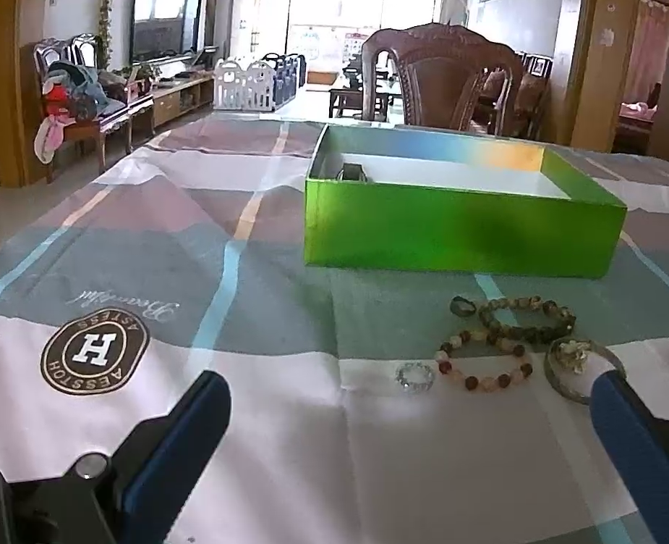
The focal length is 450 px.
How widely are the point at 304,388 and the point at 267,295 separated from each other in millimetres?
97

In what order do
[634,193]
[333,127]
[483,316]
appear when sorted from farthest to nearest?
[634,193] → [333,127] → [483,316]

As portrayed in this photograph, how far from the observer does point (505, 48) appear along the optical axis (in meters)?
1.040

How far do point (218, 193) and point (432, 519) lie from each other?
41.8cm

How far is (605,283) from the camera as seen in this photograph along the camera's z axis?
351 millimetres

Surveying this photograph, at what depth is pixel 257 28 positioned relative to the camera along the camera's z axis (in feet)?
17.404

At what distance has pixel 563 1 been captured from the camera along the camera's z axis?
2009mm

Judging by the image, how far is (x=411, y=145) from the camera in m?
0.502

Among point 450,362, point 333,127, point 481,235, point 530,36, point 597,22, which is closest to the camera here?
point 450,362

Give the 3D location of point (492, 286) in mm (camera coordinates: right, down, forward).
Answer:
(127, 12, 343)

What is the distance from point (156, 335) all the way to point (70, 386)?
0.070 meters

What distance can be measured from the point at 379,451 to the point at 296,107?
5.044 m

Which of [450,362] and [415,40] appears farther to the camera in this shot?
[415,40]

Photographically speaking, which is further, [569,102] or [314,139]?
[569,102]

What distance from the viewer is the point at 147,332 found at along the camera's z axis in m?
0.276

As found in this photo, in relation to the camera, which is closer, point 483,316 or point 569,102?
point 483,316

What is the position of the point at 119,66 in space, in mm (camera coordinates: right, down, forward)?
(-2131, -1877, 3566)

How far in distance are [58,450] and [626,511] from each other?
288 millimetres

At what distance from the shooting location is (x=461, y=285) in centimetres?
34.4

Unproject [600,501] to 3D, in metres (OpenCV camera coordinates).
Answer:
(0.125, 0.117, 0.169)

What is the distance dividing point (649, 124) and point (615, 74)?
1645 millimetres

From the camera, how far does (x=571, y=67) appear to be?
1.992 metres

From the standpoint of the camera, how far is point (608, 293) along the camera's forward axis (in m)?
0.336
